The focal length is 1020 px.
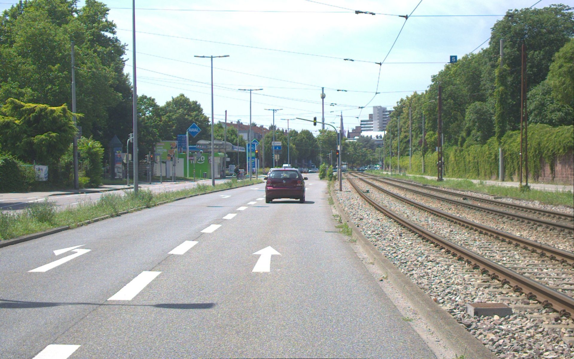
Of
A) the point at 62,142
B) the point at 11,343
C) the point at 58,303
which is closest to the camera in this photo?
the point at 11,343

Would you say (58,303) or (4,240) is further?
(4,240)

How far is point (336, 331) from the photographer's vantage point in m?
9.24

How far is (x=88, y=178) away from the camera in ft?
257

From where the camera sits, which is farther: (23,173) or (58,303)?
(23,173)

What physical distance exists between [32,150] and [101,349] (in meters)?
65.1

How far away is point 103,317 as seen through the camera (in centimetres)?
991

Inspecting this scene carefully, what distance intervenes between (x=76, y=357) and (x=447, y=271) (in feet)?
23.9

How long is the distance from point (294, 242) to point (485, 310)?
1154 cm

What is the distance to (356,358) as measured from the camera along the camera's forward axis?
7.89 m

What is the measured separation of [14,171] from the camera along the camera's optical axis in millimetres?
66180

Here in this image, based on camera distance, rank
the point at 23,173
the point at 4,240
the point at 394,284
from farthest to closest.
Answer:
the point at 23,173 → the point at 4,240 → the point at 394,284

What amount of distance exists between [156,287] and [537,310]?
15.7ft

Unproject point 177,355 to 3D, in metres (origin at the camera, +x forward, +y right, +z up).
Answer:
(7.88, -0.83, -1.37)

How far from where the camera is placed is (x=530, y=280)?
12.9 meters

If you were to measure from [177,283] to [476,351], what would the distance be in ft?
19.6

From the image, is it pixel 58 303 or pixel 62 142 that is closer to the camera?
pixel 58 303

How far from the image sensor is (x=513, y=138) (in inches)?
2952

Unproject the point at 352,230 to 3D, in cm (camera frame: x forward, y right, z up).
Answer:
(2419, 158, -128)

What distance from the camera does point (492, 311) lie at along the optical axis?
9.38 meters

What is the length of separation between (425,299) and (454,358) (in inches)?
102

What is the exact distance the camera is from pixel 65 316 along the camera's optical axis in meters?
9.98

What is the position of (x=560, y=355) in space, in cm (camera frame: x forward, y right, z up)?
(764, 206, -133)
